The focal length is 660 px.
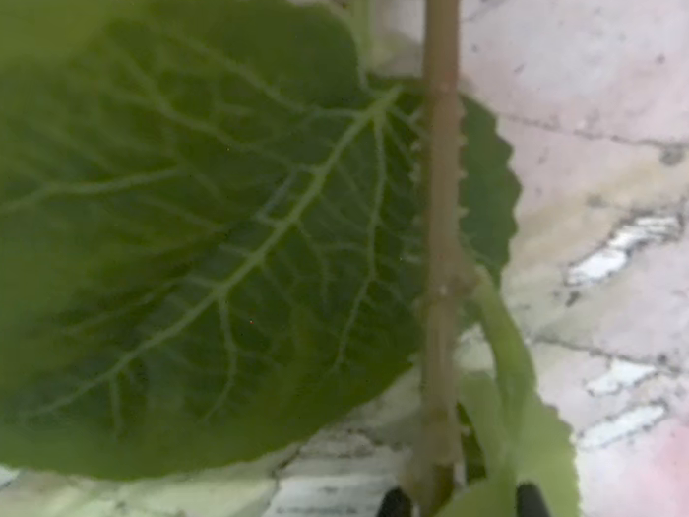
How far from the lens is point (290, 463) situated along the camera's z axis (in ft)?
0.363

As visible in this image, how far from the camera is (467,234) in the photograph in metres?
0.087

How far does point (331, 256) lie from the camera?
0.085 m

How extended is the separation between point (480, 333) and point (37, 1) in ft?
0.219

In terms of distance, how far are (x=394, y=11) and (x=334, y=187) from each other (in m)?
0.021

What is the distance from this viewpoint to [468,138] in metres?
0.081

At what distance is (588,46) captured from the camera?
0.251 ft

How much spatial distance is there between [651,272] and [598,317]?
0.010 m

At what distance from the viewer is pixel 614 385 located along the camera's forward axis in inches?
4.05

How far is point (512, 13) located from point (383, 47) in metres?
0.016

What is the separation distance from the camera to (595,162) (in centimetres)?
8.4

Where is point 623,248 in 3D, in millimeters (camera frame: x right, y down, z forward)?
(40, -1, 91)

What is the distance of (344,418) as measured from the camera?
0.349ft

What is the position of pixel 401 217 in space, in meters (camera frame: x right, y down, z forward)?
(0.008, -0.005, 0.084)

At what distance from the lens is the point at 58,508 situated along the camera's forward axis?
11.5 cm

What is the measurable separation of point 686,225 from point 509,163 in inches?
1.12

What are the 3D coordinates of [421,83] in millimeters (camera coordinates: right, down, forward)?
(10, -20, 79)
